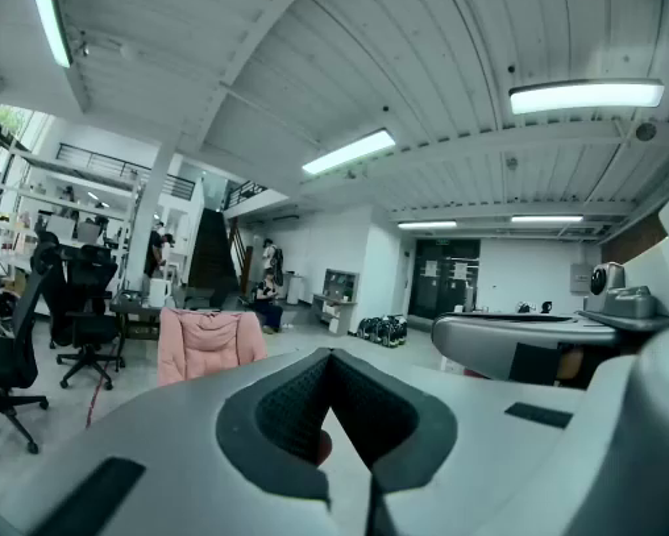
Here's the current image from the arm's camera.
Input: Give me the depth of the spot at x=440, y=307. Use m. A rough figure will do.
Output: 5.1 m
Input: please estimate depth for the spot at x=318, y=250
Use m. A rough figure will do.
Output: 4.9 m
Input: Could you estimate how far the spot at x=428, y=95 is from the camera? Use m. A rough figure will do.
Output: 1.3 m
